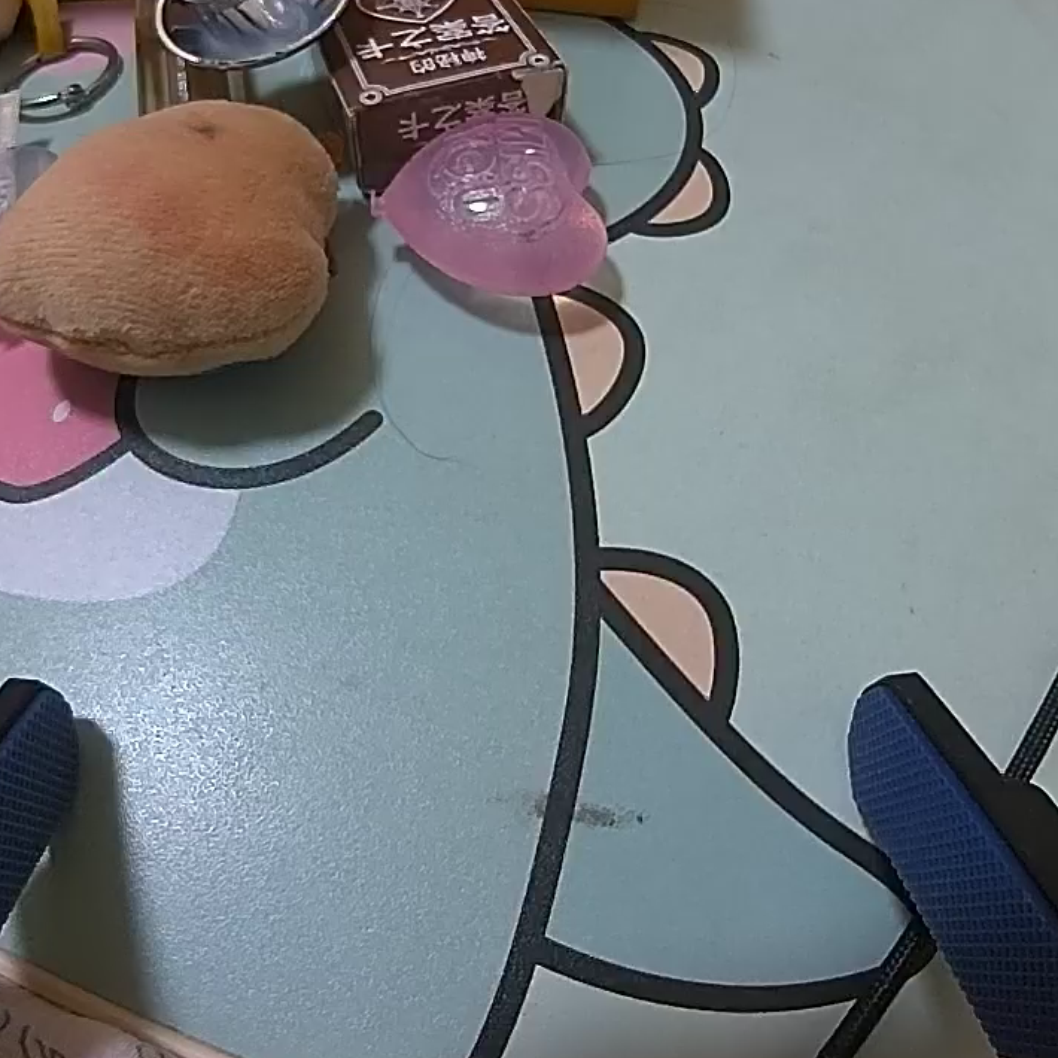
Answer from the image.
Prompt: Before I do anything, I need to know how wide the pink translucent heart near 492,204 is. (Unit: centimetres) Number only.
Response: 3

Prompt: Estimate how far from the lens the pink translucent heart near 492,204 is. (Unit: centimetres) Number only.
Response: 14

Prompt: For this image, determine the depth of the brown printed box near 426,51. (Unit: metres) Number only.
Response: 0.15

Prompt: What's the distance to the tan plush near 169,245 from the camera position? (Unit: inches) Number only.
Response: 5

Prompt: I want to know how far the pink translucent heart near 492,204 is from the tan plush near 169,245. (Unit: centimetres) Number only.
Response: 5

